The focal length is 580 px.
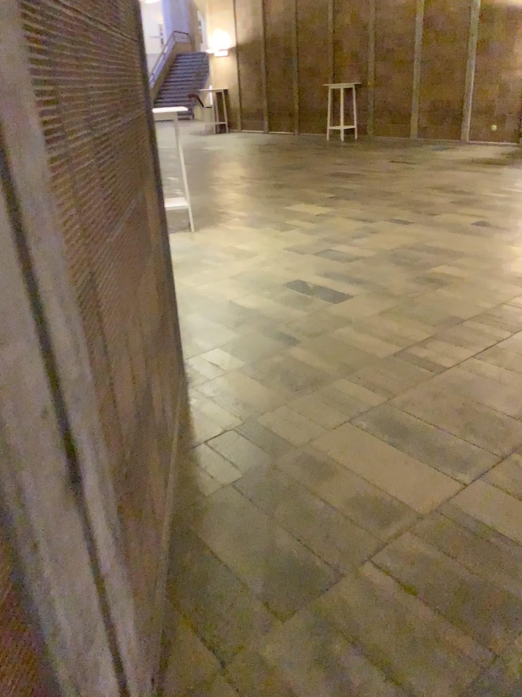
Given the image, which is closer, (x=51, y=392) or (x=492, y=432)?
(x=51, y=392)

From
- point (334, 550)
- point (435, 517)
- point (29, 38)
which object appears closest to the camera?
point (29, 38)

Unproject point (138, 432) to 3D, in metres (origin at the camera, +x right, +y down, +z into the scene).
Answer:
(-0.36, 0.28, 1.73)

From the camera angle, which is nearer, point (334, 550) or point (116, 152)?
point (116, 152)

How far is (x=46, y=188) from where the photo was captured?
2.96ft

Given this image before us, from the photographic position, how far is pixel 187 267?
4.82m

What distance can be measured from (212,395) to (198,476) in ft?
2.12

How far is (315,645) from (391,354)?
73.8 inches

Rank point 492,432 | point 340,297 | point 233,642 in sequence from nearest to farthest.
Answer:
point 233,642
point 492,432
point 340,297

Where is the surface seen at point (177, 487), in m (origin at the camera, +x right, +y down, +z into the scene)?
(-0.32, 0.57, 2.23)

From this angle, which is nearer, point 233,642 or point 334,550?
point 233,642

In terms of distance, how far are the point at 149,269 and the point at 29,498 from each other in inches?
57.4

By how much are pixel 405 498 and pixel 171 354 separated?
106 cm

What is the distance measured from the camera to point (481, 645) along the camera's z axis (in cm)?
155

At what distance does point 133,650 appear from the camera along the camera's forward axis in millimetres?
1251

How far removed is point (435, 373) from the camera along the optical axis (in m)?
2.96

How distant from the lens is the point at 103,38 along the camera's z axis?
164 cm

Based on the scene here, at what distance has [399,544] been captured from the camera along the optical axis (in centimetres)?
190

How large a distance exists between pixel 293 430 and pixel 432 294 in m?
1.90

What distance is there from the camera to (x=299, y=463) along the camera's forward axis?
2.34m

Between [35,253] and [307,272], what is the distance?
3761 mm

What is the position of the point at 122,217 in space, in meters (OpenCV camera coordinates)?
(-0.43, -0.38, 1.80)

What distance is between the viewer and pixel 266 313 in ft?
12.5
